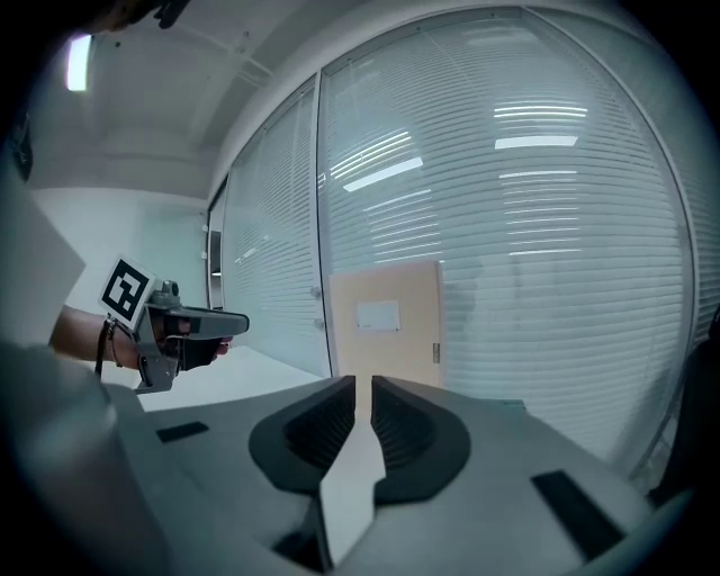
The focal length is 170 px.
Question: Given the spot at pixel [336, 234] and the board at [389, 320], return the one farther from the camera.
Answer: I'd go with the spot at pixel [336, 234].

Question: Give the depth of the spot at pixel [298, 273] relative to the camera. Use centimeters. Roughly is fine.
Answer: The depth is 58cm.

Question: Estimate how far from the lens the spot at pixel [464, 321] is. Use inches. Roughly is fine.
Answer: I'd say 13in.

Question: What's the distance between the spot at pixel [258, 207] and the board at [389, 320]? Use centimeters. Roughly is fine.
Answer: About 91cm apart.

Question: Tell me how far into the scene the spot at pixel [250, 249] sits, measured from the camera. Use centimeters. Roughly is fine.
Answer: Maybe 82cm.

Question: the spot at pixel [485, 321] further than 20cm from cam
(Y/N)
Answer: Y

